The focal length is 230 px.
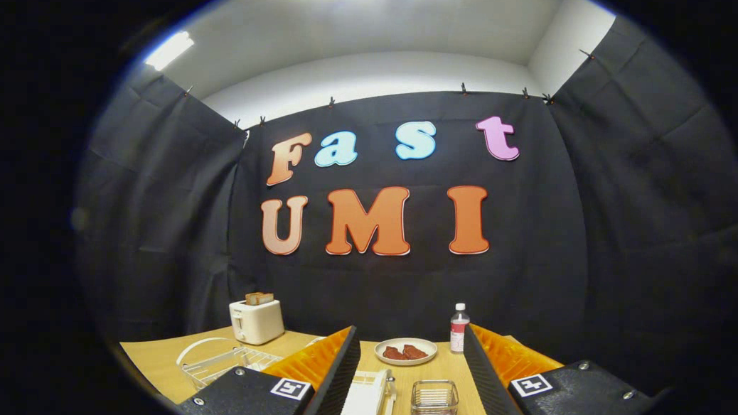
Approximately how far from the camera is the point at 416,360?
475mm

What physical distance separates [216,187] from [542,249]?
62.74 inches

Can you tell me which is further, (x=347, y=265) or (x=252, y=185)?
(x=252, y=185)

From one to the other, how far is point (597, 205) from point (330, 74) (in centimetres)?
185.6

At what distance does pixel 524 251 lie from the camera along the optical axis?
717 millimetres

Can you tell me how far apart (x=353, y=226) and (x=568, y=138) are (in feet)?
3.65

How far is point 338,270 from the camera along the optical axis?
89.9 cm

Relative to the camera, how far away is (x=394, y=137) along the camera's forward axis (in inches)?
40.91

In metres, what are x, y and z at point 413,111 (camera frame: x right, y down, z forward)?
(0.200, -0.565, 1.073)

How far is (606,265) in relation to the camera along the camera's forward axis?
48.4 centimetres

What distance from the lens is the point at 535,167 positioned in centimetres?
79.6

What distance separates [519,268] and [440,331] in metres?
0.40

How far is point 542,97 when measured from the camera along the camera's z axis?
2.914 feet

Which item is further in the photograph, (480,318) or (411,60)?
(411,60)

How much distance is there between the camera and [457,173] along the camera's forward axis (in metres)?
0.89

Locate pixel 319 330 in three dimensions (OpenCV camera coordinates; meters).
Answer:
(-0.233, 0.578, 0.837)

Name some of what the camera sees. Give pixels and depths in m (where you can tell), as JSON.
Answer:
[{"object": "white wire rack", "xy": [221, 362]}, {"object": "small bottle", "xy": [459, 327]}, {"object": "small metal mesh basket", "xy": [435, 405]}, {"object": "white toaster", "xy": [257, 320], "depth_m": 0.601}]

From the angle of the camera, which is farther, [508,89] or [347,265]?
[508,89]
